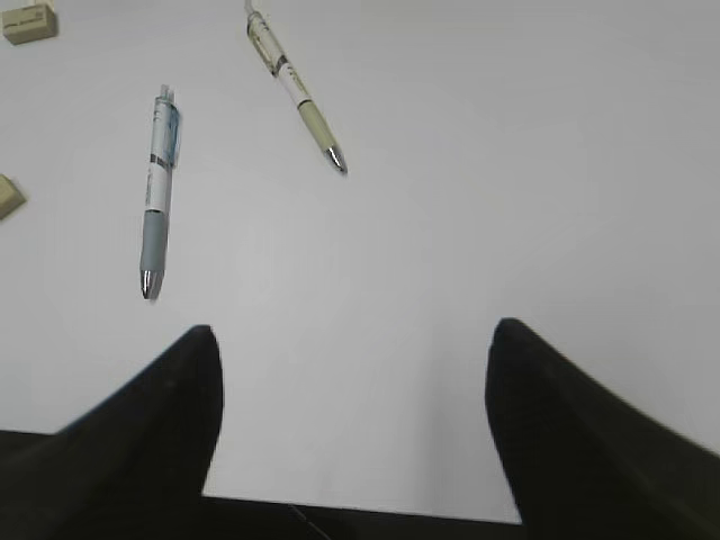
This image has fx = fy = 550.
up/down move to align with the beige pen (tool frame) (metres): up by 0.049
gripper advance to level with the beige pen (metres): 0.310
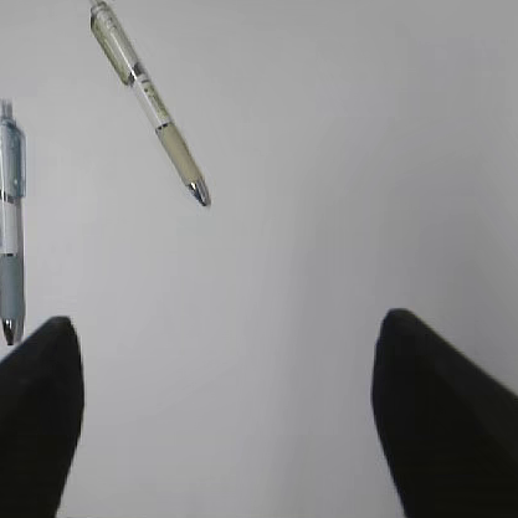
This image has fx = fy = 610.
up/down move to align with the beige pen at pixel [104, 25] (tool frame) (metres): up by 0.035
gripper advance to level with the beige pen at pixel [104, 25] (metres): 0.281
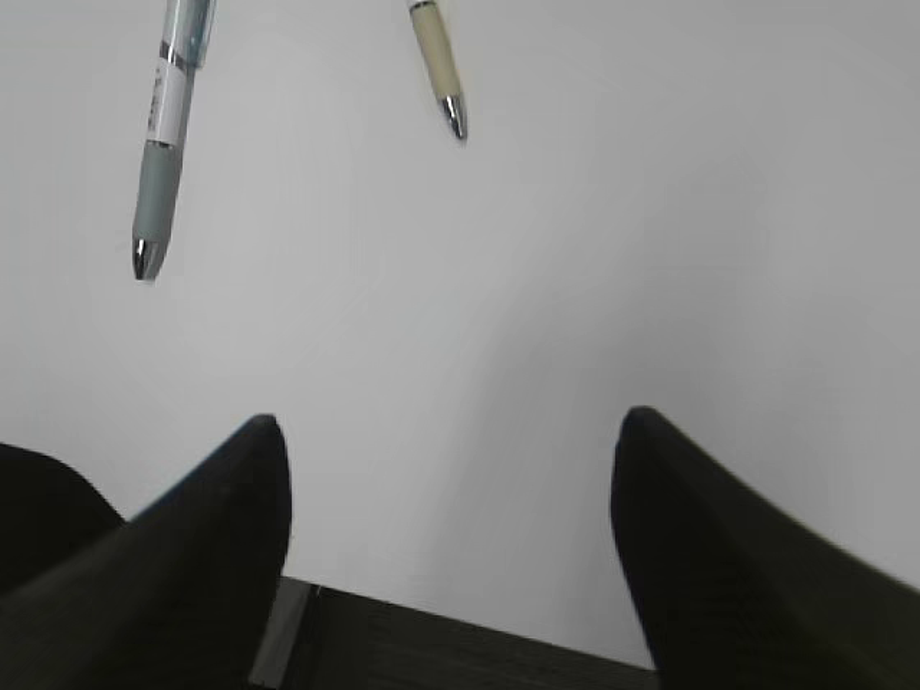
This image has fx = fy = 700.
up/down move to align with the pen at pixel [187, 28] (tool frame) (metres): up by 0.062
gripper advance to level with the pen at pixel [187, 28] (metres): 0.206
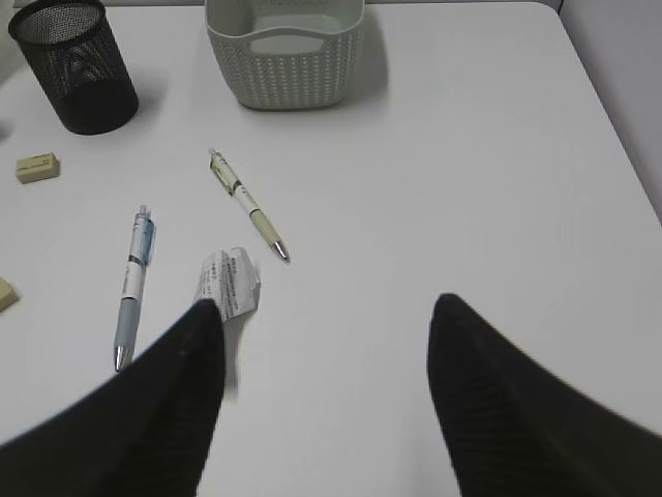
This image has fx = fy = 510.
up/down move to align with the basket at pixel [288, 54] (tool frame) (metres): up by 0.028
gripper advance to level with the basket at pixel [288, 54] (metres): 0.369
